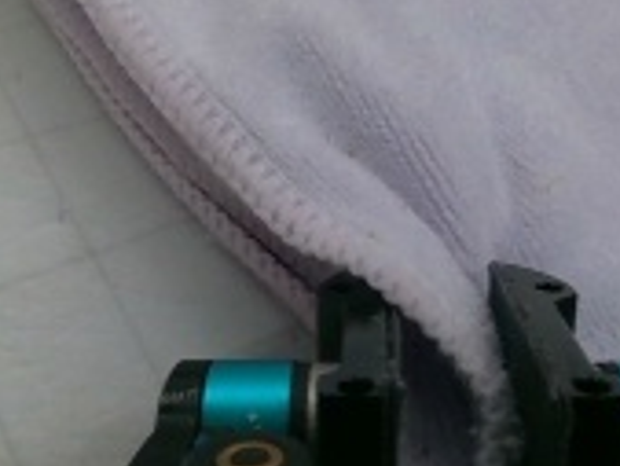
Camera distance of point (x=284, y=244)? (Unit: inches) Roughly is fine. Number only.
4
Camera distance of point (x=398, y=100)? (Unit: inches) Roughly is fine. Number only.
5
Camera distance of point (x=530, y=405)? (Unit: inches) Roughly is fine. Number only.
3
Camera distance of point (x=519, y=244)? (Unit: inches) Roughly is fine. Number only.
4
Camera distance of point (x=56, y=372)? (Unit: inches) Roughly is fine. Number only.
4
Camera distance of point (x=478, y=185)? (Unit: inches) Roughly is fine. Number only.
5
